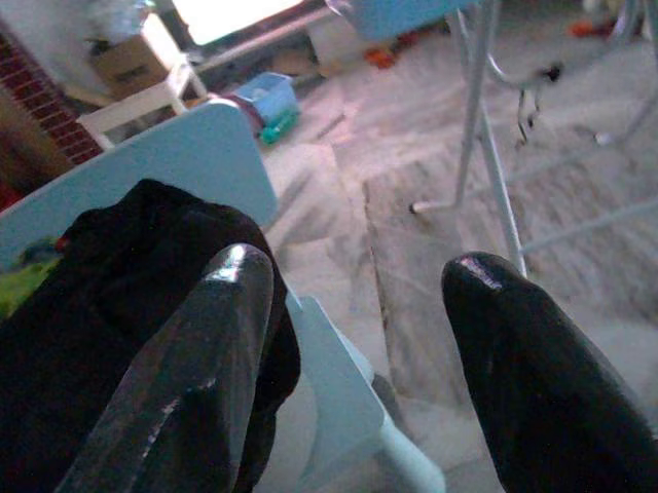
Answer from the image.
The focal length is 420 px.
Operator: How much further from the lens than the black garment at <93, 299> is the spot at pixel <34, 220> (m)? Round it.
Robot: 0.21
Operator: Which is at a greater distance from the camera, the spot at pixel <557, 273> or the spot at pixel <203, 140>?
Robot: spot at pixel <557, 273>
Operator: What's the distance to the spot at pixel <617, 310> from the camera position (m)? Round it.
Robot: 0.82
Operator: Hey, which is nearer the camera, the spot at pixel <633, 260> or the spot at pixel <262, 169>?
Robot: spot at pixel <262, 169>
